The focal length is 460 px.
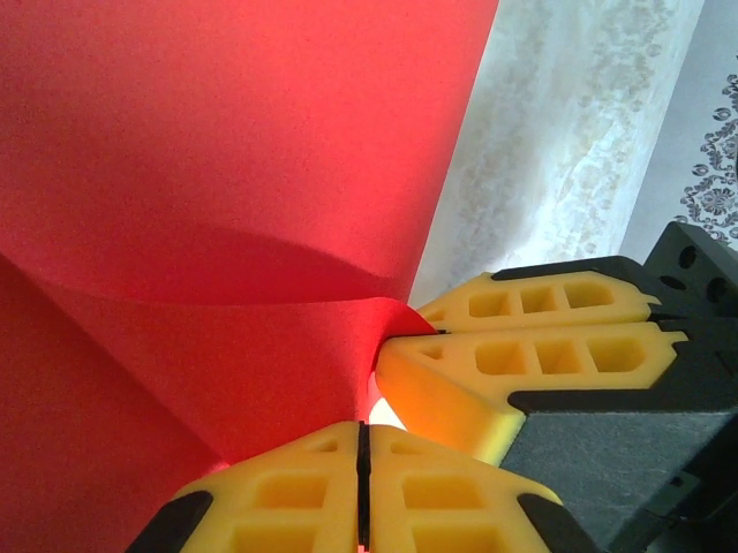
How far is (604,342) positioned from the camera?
0.099m

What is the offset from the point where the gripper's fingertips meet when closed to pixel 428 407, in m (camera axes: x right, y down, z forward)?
(0.014, -0.005, 0.010)

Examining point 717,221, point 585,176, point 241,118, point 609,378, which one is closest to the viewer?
point 241,118

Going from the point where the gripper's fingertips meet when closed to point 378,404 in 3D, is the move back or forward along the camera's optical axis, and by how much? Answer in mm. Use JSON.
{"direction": "forward", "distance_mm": 42}

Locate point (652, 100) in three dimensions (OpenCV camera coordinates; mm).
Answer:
(234, -145, 361)

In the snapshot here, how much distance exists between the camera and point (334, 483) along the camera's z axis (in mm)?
67

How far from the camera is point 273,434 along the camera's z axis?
0.086 m

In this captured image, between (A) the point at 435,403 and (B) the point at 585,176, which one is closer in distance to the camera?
(A) the point at 435,403

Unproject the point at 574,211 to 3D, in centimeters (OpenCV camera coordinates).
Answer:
(12.5, -4.1, 26.5)

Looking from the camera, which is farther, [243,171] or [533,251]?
[533,251]

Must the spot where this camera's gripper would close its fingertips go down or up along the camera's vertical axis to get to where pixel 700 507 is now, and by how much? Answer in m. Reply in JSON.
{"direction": "down", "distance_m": 0.017}

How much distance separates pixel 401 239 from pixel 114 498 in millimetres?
74

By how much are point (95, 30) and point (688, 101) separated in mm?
619

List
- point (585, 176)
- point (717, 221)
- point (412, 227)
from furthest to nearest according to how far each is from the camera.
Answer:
1. point (717, 221)
2. point (585, 176)
3. point (412, 227)

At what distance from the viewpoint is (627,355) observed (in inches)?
3.86

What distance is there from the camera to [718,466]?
0.323 ft

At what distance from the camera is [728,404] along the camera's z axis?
0.262 feet

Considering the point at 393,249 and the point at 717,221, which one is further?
the point at 717,221

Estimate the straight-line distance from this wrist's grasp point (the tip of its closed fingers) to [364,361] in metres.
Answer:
0.021

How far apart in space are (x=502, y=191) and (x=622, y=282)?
6.1cm

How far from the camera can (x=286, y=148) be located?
0.234 ft

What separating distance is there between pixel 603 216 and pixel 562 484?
31.1cm

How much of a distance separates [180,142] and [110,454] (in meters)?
0.044

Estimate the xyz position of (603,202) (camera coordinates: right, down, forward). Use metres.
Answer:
(0.178, -0.057, 0.331)

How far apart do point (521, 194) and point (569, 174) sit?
0.215 ft

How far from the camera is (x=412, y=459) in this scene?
0.074 metres

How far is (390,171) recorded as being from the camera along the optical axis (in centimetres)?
9.4
